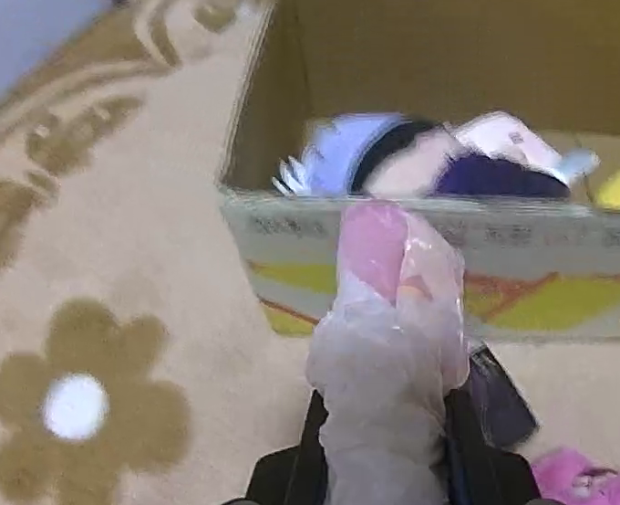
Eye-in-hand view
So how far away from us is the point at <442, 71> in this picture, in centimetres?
It's about 29.6 centimetres away.
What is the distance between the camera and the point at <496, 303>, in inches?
The depth is 8.8 inches.
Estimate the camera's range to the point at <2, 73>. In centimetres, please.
Its depth is about 108.5 centimetres.
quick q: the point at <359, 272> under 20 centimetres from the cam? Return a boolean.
True
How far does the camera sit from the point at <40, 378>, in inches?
10.5 inches from the camera.
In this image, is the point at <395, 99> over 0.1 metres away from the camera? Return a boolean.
True
